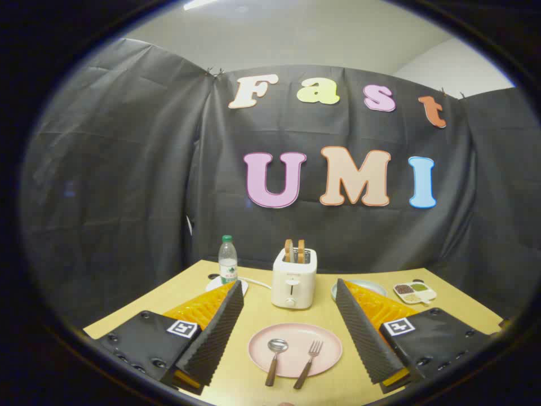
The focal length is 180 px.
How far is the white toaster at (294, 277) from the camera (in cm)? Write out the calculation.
Real size ~ 12.0 cm
Edges: (272, 276), (315, 279)
Apparent size = sqrt((315 - 272)**2 + (279 - 276)**2) = 43 px
Distance from the camera = focal length * real size / apparent size = 180 * 12.0 / 43 = 50.2 cm
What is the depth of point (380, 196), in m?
0.838
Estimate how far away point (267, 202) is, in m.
0.895
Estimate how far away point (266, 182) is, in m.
0.886
